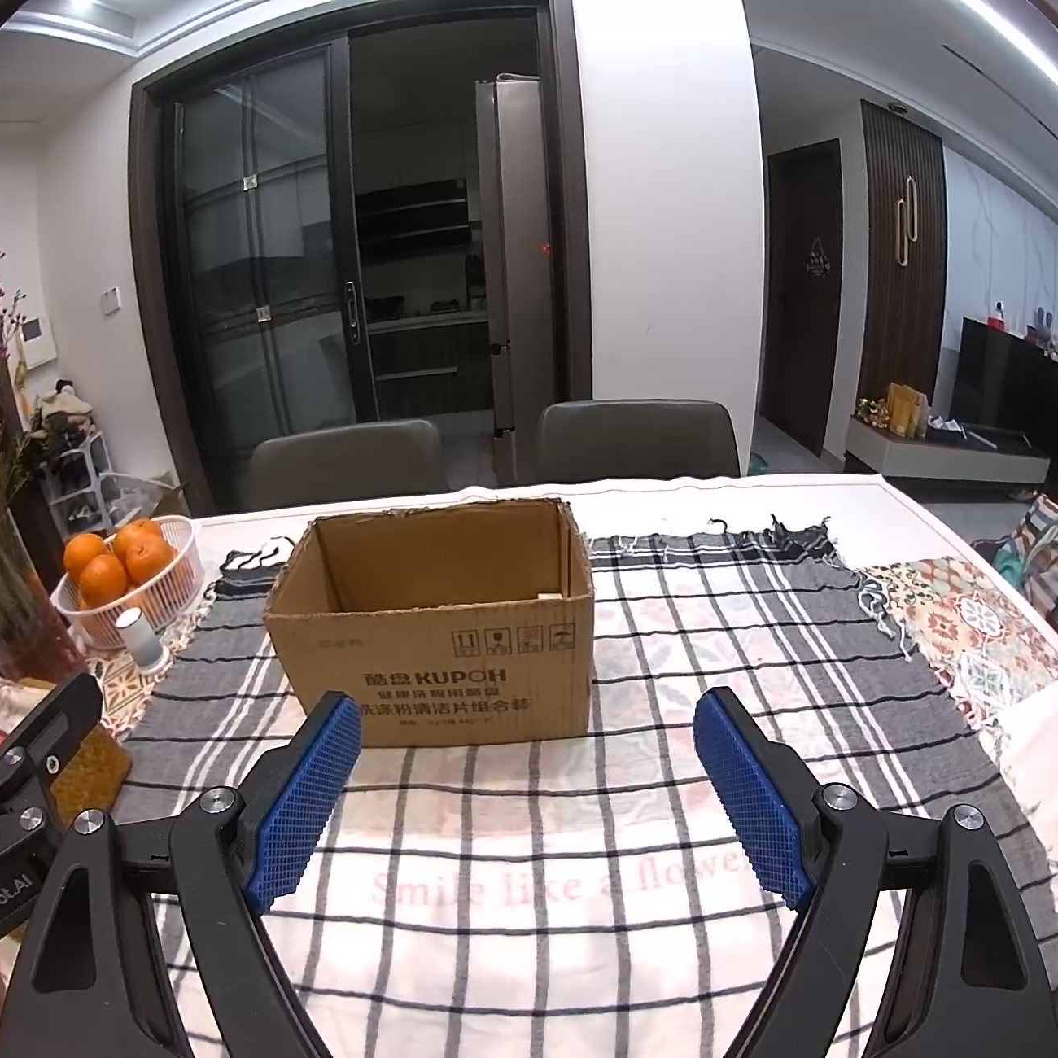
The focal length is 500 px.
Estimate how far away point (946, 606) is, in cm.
48.7
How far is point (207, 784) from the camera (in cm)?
35.2
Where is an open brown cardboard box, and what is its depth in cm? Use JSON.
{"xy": [435, 642], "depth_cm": 32.9}
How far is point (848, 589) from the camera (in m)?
0.54
